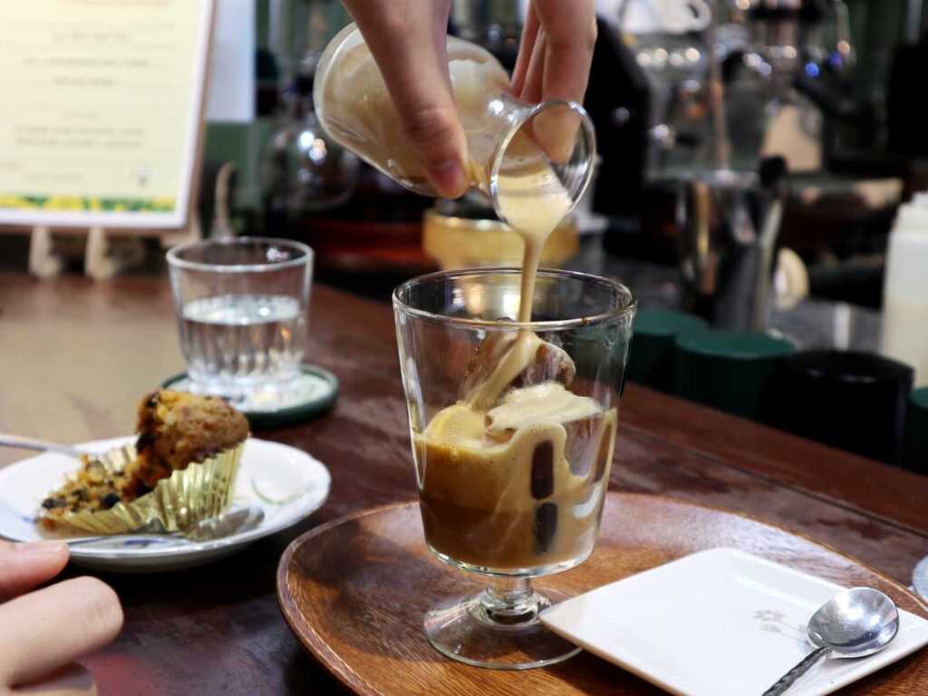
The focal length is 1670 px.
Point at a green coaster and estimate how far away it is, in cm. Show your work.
Position in the image: (284, 406)
Endpoints: (163, 387), (336, 396)
Size in pixels = √((336 − 163)² + (396 − 387)²) = 173 px
True size ≈ 8.6 cm
Depth = focal length × true size ÷ size in pixels = 1670 × 8.6 ÷ 173 = 83.0 cm
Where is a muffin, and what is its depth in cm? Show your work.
Position in the image: (159, 469)
Endpoints: (45, 526), (246, 421)
Size in pixels = √((246 − 45)² + (526 − 421)²) = 227 px
True size ≈ 9.1 cm
Depth = focal length × true size ÷ size in pixels = 1670 × 9.1 ÷ 227 = 66.9 cm
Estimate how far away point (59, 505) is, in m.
0.666
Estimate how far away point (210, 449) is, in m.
0.670
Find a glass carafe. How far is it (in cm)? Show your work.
Position in the image: (482, 121)
Endpoints: (315, 85), (594, 158)
Size in pixels = √((594 − 315)² + (158 − 85)²) = 288 px
True size ≈ 11.4 cm
Depth = focal length × true size ÷ size in pixels = 1670 × 11.4 ÷ 288 = 66.1 cm
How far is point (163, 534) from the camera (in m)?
0.661
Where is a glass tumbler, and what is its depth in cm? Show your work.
Position in the image: (510, 443)
Endpoints: (499, 666), (518, 271)
Size in pixels = √((518 − 499)² + (666 − 271)²) = 395 px
True size ≈ 14.1 cm
Depth = focal length × true size ÷ size in pixels = 1670 × 14.1 ÷ 395 = 59.6 cm
